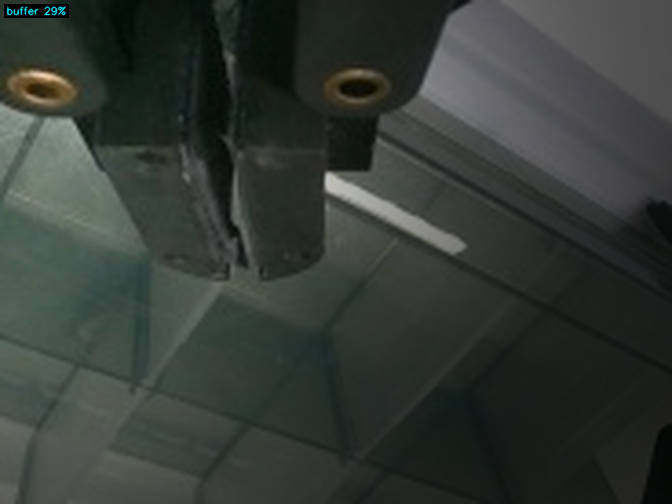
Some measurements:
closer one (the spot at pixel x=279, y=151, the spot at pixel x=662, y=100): the spot at pixel x=279, y=151
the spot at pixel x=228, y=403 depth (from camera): 16 cm
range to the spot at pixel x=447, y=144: 13 cm
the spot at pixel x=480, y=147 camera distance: 17 cm
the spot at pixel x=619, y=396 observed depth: 18 cm
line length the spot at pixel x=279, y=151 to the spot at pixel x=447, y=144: 6 cm
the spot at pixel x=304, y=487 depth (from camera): 18 cm
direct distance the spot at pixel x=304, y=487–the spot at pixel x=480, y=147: 8 cm
